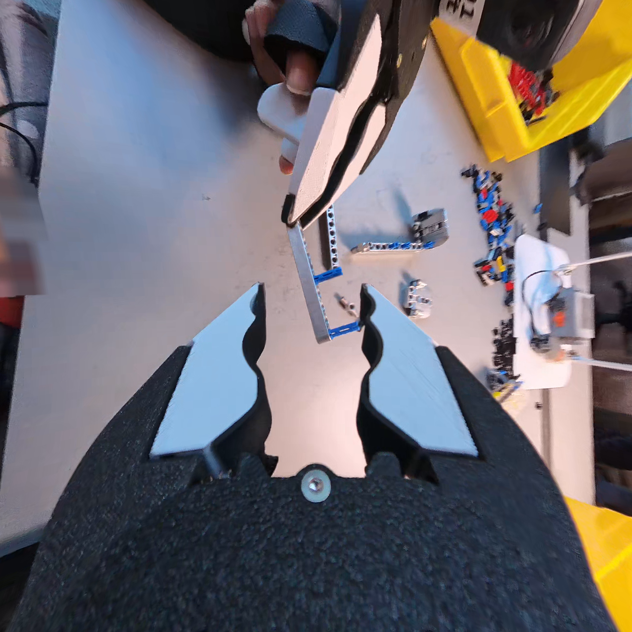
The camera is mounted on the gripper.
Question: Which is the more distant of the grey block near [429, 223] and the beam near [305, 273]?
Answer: grey block

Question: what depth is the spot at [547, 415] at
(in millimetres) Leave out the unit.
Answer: 413

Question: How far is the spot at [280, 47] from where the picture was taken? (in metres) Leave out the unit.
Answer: 0.136

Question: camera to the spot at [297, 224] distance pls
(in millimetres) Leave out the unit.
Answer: 156

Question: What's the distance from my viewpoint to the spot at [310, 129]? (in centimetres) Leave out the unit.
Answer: 13.5

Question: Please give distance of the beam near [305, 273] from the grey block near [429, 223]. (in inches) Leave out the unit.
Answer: 7.5

